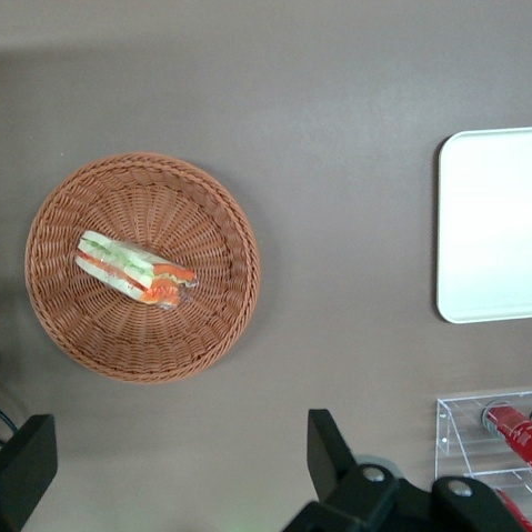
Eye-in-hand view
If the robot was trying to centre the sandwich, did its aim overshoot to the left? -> no
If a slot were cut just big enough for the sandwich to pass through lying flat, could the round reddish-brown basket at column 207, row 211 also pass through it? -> no
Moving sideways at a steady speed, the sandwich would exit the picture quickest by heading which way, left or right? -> left
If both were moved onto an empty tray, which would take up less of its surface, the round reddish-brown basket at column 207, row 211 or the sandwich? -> the sandwich
